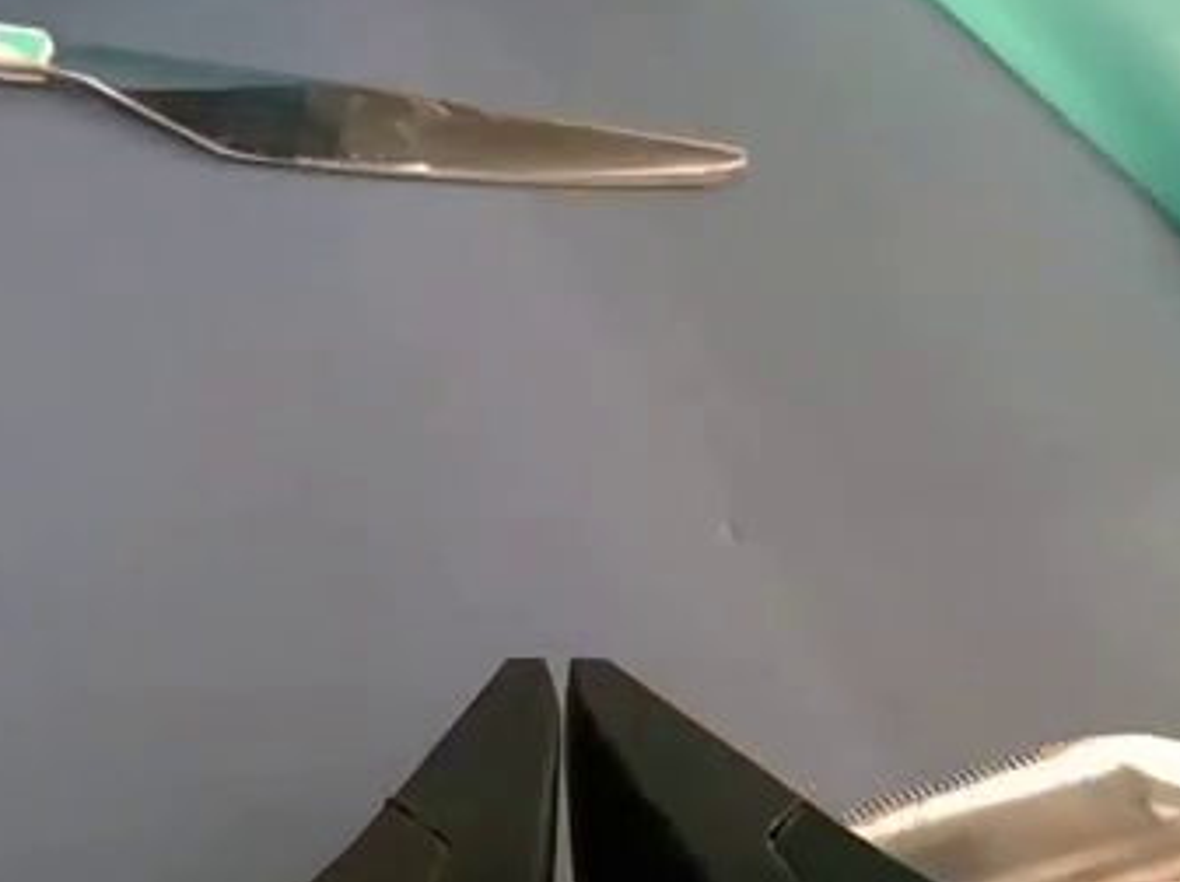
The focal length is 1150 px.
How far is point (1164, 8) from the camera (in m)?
0.171
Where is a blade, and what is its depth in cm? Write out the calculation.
Pixel: (264, 117)
Edges: (98, 92), (707, 185)
Size in the image = sqrt((707 - 98)^2 + (185 - 92)^2) = 616 px
Real size: about 10.1 cm
Depth = focal length * real size / size in the image = 1150 * 10.1 / 616 = 18.9 cm
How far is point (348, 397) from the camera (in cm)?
15.7
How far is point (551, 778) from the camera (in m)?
0.081
